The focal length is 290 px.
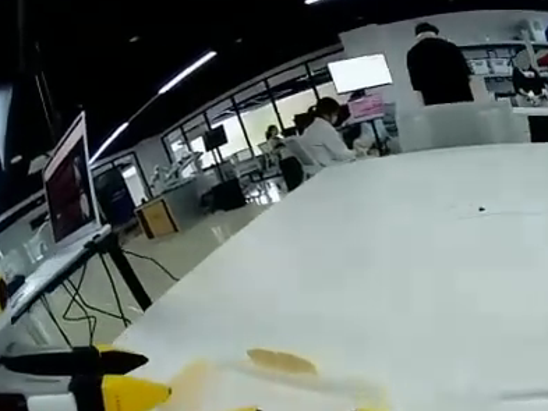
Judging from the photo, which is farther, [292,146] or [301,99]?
[301,99]

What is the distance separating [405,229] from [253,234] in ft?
1.06

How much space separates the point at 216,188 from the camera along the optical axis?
192.09 inches

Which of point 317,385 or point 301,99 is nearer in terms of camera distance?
point 317,385

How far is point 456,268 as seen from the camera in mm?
258

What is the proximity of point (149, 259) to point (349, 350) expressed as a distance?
3.85 meters

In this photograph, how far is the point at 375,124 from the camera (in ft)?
9.29

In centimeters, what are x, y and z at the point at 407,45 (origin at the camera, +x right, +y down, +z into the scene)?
(193.4, -263.2, 374.8)

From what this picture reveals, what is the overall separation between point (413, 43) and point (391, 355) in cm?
486.3

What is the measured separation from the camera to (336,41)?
4597 mm

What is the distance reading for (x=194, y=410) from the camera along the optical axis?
7.72 inches

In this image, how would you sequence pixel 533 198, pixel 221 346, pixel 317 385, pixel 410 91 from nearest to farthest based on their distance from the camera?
pixel 317 385
pixel 221 346
pixel 533 198
pixel 410 91

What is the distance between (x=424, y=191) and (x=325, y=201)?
227mm

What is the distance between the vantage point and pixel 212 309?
0.36m

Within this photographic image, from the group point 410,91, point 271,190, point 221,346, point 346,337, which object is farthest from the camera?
point 271,190

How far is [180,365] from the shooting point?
265 mm

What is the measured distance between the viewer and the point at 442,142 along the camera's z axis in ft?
2.90

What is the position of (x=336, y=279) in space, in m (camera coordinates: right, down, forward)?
(0.073, 0.085, 0.326)

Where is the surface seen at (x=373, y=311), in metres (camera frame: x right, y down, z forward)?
(0.092, 0.096, 0.247)

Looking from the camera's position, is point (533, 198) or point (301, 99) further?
point (301, 99)

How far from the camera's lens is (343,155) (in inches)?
87.05

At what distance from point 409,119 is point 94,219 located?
97.6cm

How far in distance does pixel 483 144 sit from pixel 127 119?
17.624 ft
